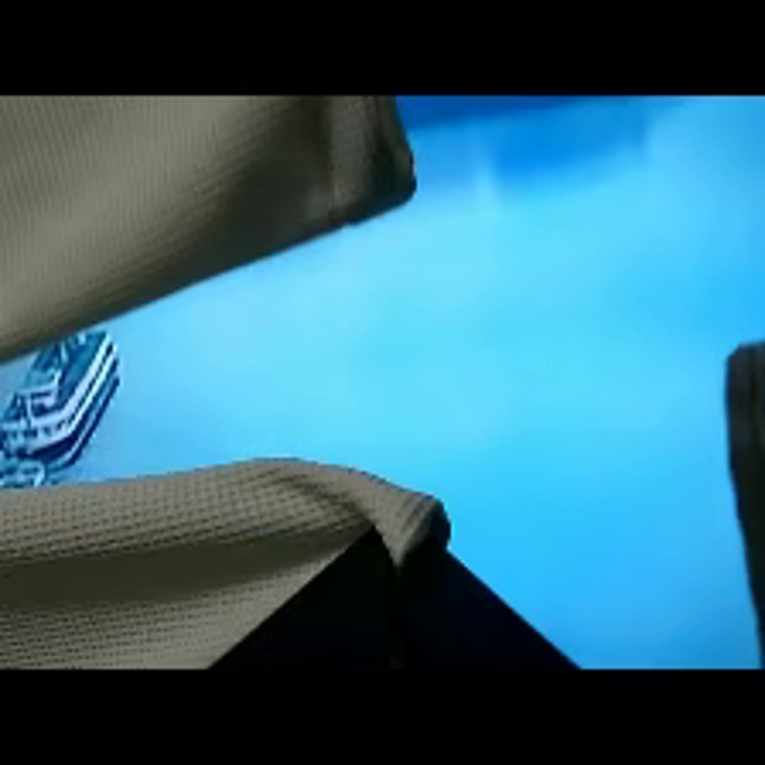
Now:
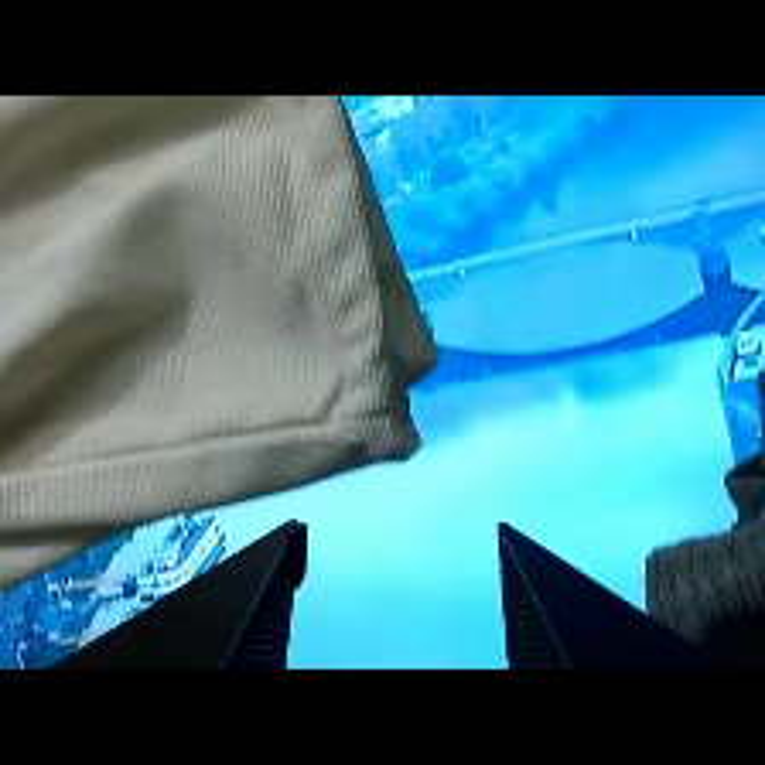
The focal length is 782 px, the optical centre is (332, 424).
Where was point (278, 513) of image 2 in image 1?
[152, 362]
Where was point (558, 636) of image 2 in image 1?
on the gripper
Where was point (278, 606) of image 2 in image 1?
on the gripper
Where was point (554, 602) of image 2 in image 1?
on the gripper
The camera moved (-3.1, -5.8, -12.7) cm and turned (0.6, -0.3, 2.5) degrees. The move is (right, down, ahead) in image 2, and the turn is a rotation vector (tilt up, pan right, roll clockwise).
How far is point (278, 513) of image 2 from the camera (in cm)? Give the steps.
Match in image 1: (152, 362)
Lens distortion: small
With the camera's turn undone = (152, 362) rotated by (-0.6, 0.3, -2.5) degrees = (154, 378)
Shift in y = 378 − 513 = -135 px
Pixels from centre = 378 − 424 = -46 px
Depth = (focal length × move down − pixels from centre × move ahead) ÷ shift = (782 × (-5.8) − (-46) × (-12.7)) ÷ (-135) = (-4535.6 − 584.2) ÷ (-135) = -5119.8 ÷ (-135) = 37.9 cm
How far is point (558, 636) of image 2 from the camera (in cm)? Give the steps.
Match in image 1: it moves with the camera, so can't triangulate
Depth by eye ≈ 12.0 cm
